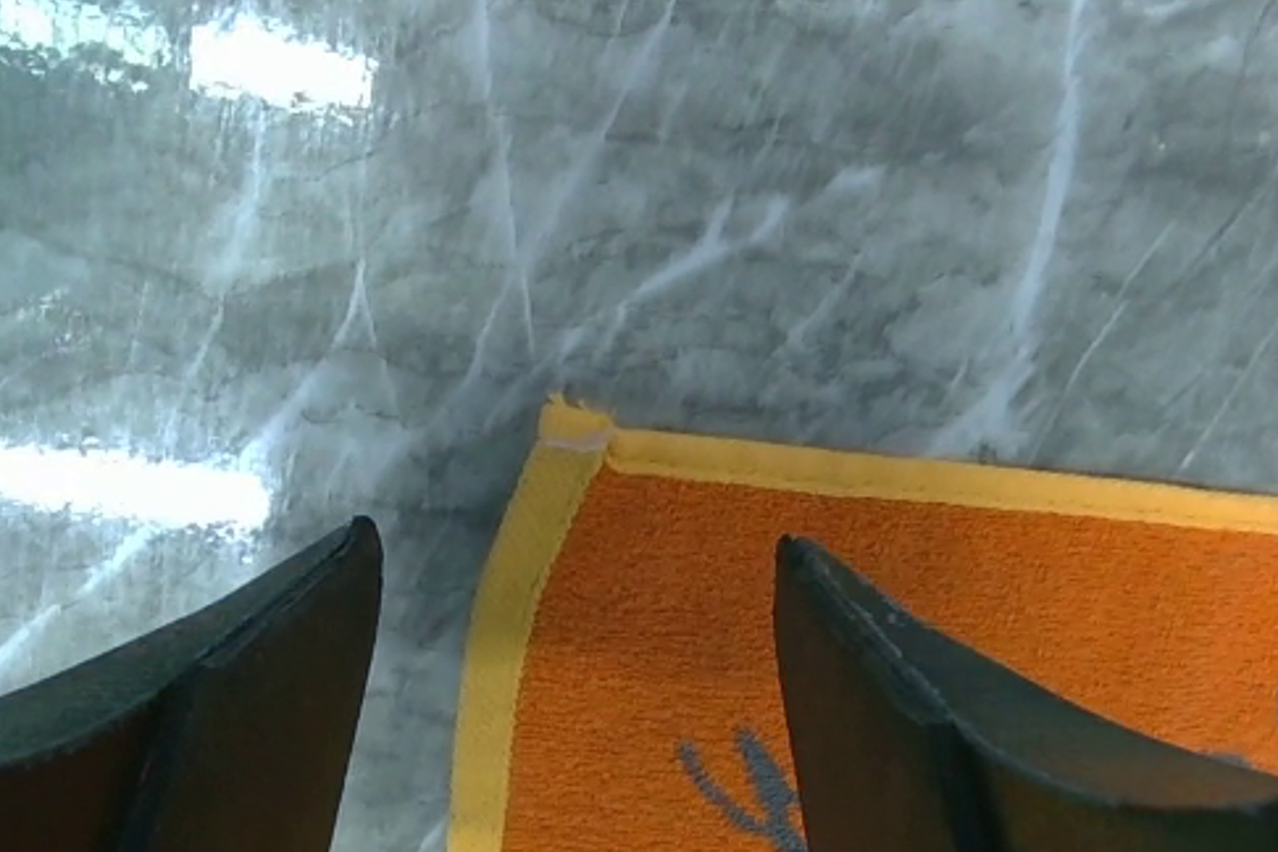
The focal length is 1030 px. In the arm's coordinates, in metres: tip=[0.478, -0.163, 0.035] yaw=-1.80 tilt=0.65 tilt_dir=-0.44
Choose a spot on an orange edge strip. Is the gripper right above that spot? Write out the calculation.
Orange edge strip: pixel (579, 440)
Where the gripper would land: (560, 516)
Error right in the picture ≈ 0.002 m
Error up in the picture ≈ 0.012 m
Picture right, in the arm's axes = (cos(yaw), sin(yaw)) = (cos(-1.80), sin(-1.80)) = (-0.227, -0.974)
Picture up, in the arm's axes = (-sin(yaw), cos(yaw)) = (0.974, -0.227)
Move = error right · picture right + error up · picture up = 0.002 · (-0.227, -0.974) + 0.012 · (0.974, -0.227) = (0.011, -0.005) m
Goal = tip + move = (0.478, -0.163) + (0.011, -0.005) = (0.489, -0.168) m
Length of the move = √(0.011² + (-0.005)²) = 0.012 m
Lined up (within 0.02 m)? 0.012 < 0.02, so yes
